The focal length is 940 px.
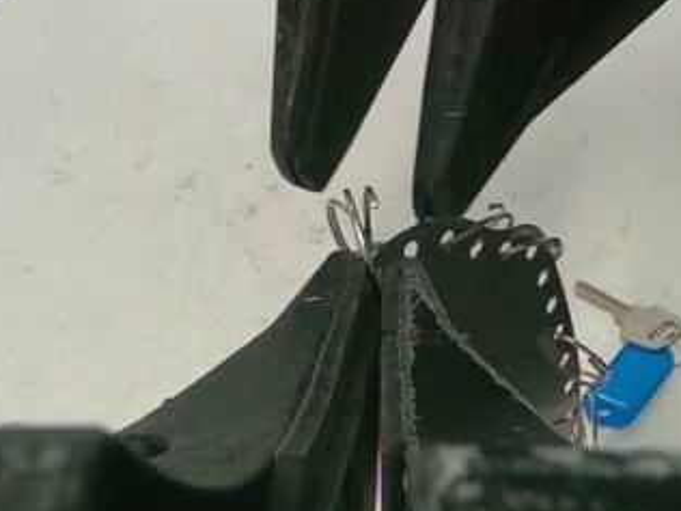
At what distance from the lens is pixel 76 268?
51.0 cm

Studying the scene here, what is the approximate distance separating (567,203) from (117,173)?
273 mm

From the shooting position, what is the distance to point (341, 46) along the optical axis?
0.555 ft

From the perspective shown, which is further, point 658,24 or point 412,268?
point 658,24

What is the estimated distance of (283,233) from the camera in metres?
0.492

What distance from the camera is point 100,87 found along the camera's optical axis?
65.8cm

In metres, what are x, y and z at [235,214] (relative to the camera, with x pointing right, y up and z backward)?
(-0.056, 0.023, -0.514)

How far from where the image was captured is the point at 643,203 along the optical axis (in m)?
0.444

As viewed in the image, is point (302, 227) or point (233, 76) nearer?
point (302, 227)

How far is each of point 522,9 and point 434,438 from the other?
0.098m

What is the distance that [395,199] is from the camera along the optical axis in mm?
490

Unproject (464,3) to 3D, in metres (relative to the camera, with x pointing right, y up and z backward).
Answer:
(0.020, 0.041, -0.149)

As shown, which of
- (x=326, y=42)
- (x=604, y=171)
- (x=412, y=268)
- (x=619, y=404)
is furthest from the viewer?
(x=604, y=171)

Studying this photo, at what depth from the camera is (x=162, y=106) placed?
618 millimetres

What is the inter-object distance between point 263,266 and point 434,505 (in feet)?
1.458

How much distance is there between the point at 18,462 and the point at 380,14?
15.4 cm

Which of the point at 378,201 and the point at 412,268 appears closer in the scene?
the point at 412,268

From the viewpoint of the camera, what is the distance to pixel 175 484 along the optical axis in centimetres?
4.3

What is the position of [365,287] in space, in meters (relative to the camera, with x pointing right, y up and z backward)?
(0.004, -0.004, -0.132)

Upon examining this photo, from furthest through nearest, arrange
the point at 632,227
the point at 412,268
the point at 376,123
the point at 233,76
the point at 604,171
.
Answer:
the point at 233,76 > the point at 376,123 > the point at 604,171 > the point at 632,227 > the point at 412,268

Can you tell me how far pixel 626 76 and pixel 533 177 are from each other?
101 millimetres

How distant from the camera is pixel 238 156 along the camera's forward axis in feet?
1.816

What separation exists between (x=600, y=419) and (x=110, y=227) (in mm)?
297
